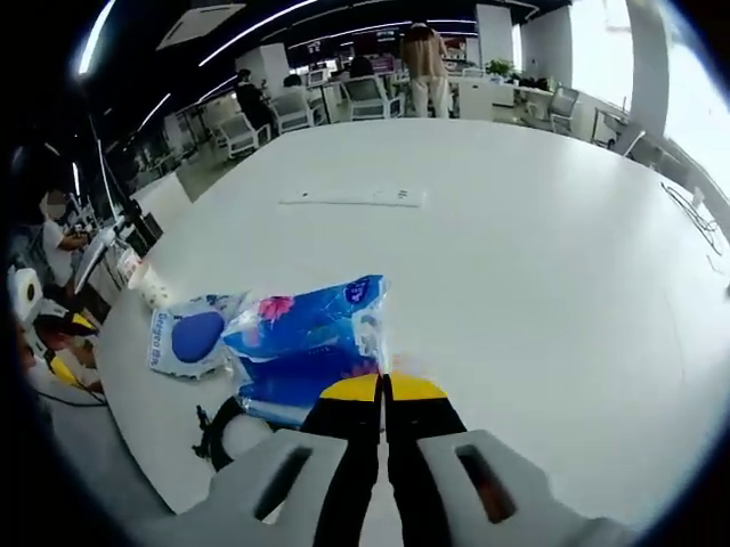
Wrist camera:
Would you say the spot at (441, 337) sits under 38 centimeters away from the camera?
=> Yes.
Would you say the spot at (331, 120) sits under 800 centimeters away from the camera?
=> Yes.
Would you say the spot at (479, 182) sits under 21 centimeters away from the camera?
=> No.
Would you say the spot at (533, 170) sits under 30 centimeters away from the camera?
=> No.
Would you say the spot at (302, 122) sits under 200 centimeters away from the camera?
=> No.
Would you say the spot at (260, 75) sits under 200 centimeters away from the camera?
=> No.
